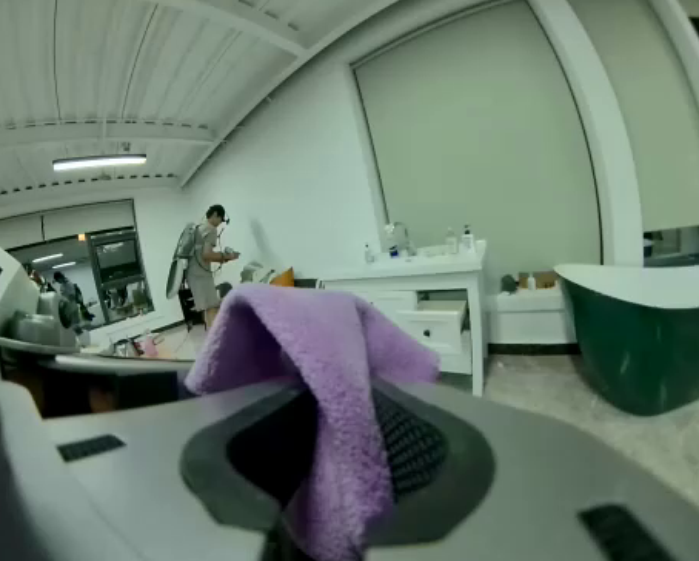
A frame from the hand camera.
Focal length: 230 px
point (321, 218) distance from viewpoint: 2.07 m
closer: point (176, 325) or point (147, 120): point (147, 120)
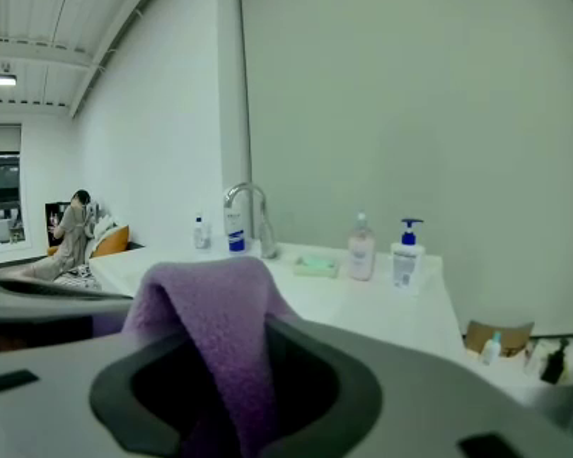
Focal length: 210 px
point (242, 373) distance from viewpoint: 0.08 m
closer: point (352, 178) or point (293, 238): point (352, 178)
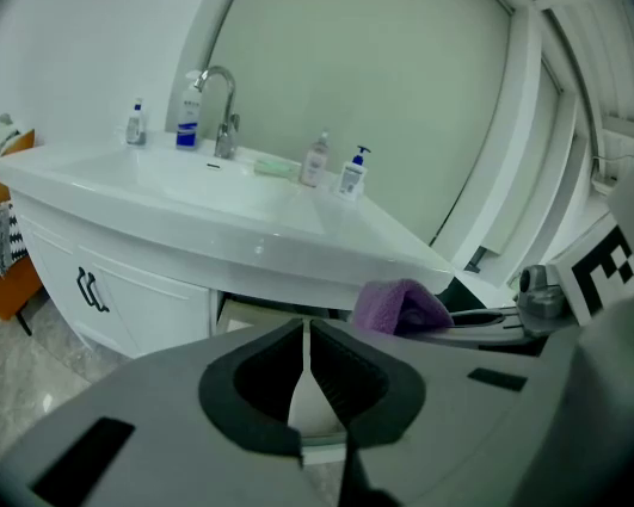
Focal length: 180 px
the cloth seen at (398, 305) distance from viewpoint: 0.11 m
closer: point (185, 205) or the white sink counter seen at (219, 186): point (185, 205)
